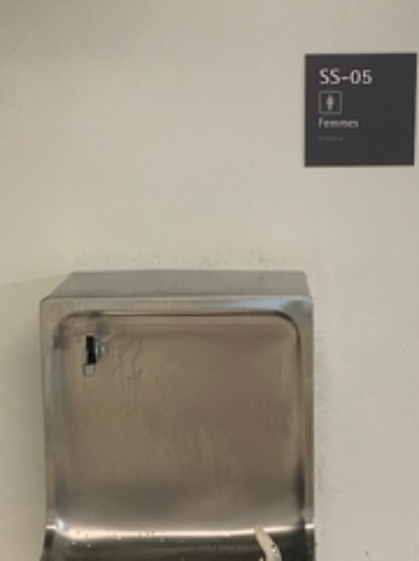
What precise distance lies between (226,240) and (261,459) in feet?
1.47

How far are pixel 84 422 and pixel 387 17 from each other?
3.26 ft

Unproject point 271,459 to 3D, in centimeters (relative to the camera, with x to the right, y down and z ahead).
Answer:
(12, 36, 208)

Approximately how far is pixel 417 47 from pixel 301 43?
23 centimetres

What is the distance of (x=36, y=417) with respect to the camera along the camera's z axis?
2.16 metres

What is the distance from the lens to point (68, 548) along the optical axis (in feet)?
6.79

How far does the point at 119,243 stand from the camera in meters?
2.09

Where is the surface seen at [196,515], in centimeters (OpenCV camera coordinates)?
(-3, 48, 210)

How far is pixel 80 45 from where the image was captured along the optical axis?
203 centimetres

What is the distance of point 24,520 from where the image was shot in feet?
7.19

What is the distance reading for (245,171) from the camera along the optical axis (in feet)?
6.74

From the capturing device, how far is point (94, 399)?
205 centimetres

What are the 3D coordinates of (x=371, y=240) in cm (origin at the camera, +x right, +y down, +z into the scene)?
(33, -8, 207)

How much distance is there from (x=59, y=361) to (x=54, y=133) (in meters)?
0.45

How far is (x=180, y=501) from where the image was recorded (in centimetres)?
210

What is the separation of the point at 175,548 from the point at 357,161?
0.86 meters

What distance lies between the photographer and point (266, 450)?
208 centimetres

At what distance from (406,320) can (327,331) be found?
0.16 m
